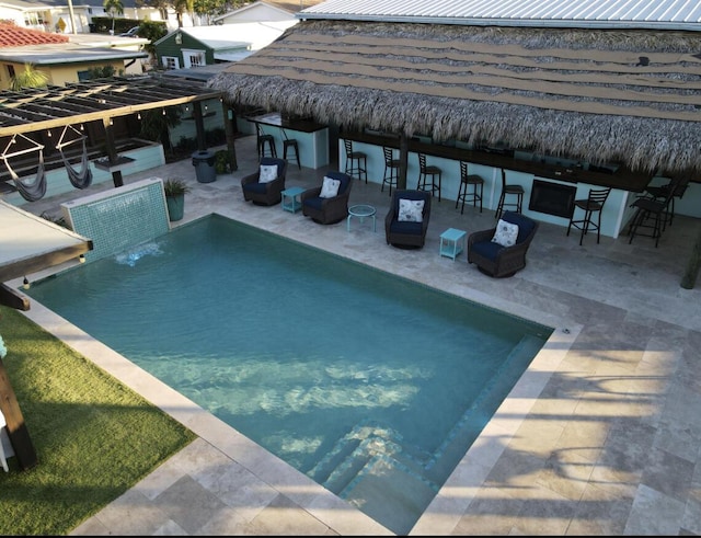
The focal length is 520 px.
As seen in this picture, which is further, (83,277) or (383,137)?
(383,137)

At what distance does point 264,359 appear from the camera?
7855mm

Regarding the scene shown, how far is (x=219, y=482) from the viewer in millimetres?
5660

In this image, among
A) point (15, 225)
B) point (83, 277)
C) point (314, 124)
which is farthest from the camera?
point (314, 124)

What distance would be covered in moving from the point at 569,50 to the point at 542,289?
5147 mm

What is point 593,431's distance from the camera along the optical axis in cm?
634

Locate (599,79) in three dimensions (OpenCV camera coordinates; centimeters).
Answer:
(476, -362, 999)

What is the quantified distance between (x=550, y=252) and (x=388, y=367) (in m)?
4.94

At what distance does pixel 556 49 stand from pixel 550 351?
6.67 m

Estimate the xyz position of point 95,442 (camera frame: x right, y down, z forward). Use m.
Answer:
(-3.02, 2.05, 6.20)

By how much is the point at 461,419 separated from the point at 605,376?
219cm

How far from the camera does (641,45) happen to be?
401 inches

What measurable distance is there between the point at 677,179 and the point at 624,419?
6.98 m

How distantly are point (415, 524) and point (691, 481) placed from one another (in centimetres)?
302

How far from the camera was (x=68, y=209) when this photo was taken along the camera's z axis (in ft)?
32.5

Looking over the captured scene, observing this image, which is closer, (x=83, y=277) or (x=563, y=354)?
(x=563, y=354)

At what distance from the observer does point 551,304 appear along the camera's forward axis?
890 cm

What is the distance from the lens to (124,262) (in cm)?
1067

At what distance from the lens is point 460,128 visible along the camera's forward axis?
10742mm

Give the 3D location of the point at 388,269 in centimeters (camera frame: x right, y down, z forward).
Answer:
(73, 0, 1012)

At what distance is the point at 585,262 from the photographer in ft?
33.7

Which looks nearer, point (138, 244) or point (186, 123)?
point (138, 244)

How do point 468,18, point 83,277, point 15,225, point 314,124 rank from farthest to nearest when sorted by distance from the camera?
point 314,124
point 468,18
point 83,277
point 15,225
